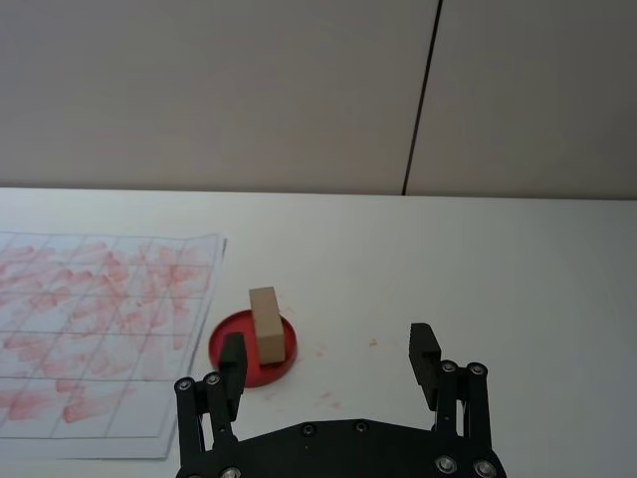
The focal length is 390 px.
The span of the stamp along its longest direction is five centimetres.
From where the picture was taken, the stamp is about twenty-five centimetres away.
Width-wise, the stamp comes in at two centimetres.
